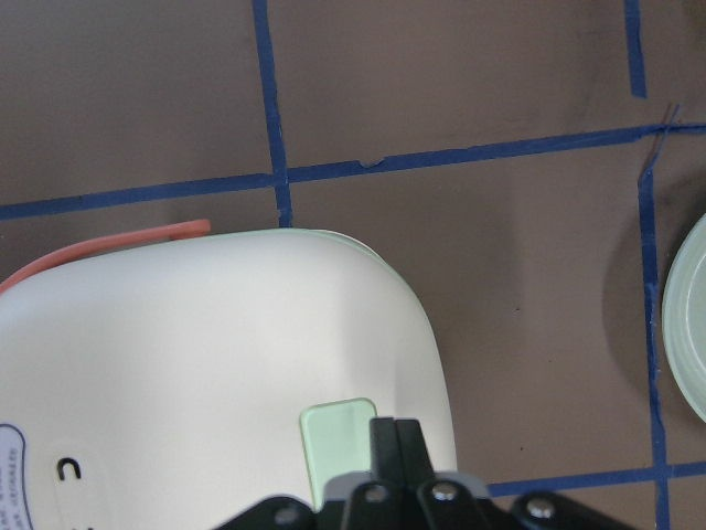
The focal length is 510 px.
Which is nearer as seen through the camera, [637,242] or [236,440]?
[236,440]

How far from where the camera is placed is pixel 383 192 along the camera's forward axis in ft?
1.14

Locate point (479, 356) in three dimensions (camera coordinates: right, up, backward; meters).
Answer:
(0.084, -0.066, -0.357)

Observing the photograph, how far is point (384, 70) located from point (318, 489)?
265 millimetres

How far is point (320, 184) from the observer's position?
347 millimetres

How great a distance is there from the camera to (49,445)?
0.599 ft

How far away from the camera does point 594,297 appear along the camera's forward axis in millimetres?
352

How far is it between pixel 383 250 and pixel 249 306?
18.2 cm

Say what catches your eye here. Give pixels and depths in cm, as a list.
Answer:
- button [337,441]: 17.4 cm

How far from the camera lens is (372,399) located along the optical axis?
0.583ft

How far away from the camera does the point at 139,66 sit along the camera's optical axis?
1.117 ft

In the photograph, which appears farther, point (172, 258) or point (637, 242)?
point (637, 242)

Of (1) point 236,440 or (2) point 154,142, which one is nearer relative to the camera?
(1) point 236,440

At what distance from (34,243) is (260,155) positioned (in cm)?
17.0

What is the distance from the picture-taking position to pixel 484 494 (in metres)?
0.12

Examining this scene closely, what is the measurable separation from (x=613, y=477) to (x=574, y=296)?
135 millimetres

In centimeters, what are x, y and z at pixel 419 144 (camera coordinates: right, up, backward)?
(4.0, 7.9, -34.4)

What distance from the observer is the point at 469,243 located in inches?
13.76
